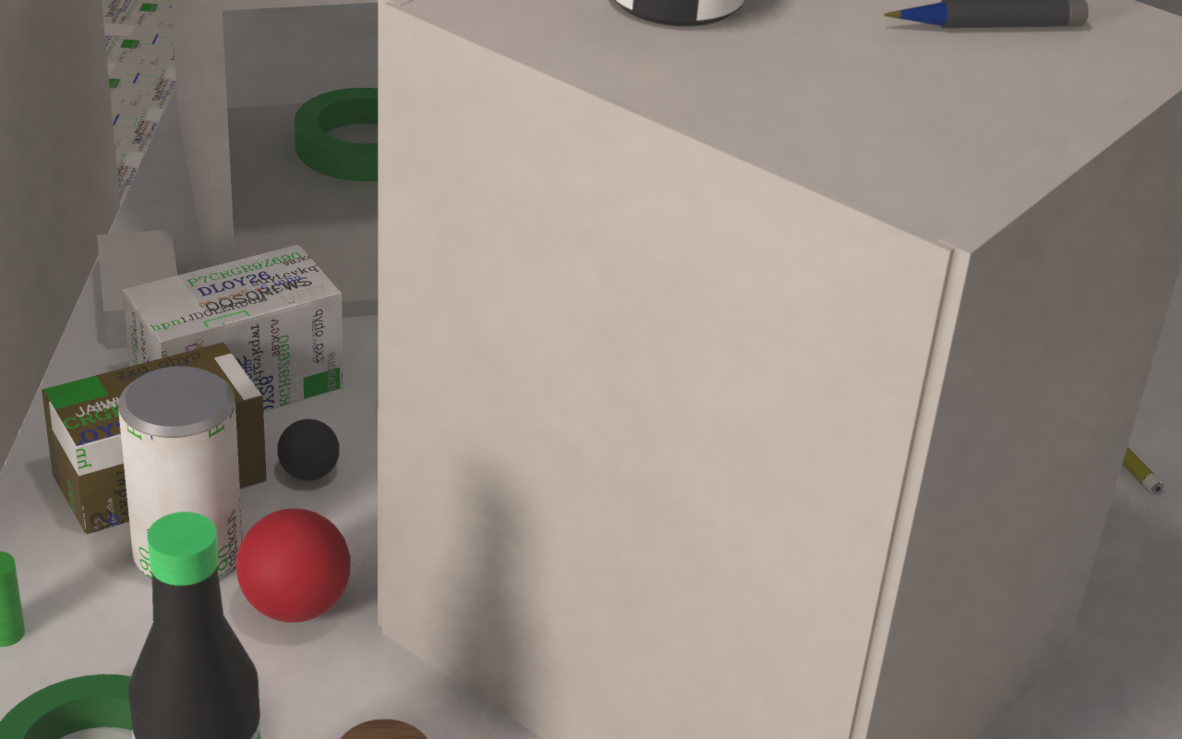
| point (512, 394) depth (from camera) | 956mm. |
| the ball at (307, 449) depth (from camera) | 1212mm. |
| the bottle at (190, 644) depth (from camera) | 861mm. |
